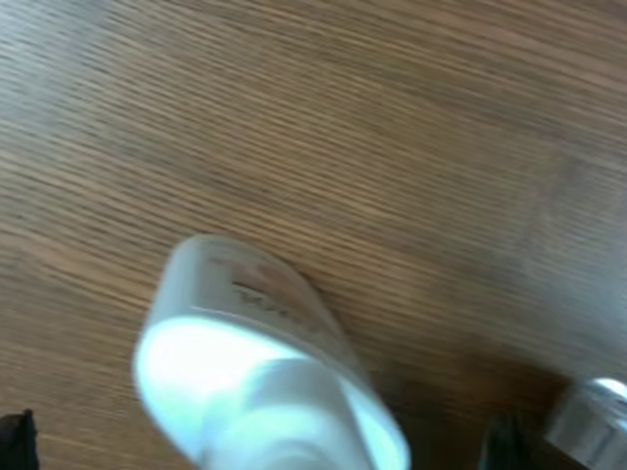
Depth aside, aligning with the white bottle near (221, 315) needs a move of 0.3 inches left and 0.2 inches up.
Along where the gripper points, the separation between its tips and the white bottle near (221, 315) is 1.1 inches.
